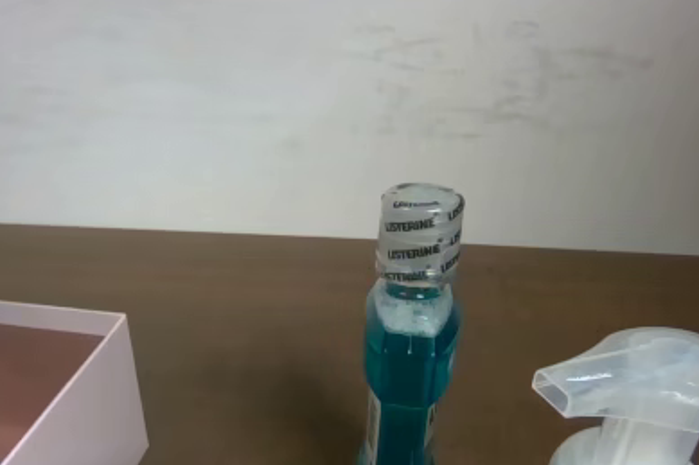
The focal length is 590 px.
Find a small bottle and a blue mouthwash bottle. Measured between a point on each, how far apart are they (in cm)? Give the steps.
Small bottle: at (658, 381), depth: about 13.9 cm
Blue mouthwash bottle: at (410, 306), depth: about 21.7 cm
Gap across the image: about 4.8 cm
Depth gap = 21.7 - 13.9 = 7.8 cm
Total distance = sqrt(gap across the image^2 + depth gap^2) = sqrt(4.8^2 + 7.8^2) = 9.2 cm
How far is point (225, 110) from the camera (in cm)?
57.0
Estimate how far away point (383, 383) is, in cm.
22.7
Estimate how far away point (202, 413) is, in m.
0.38
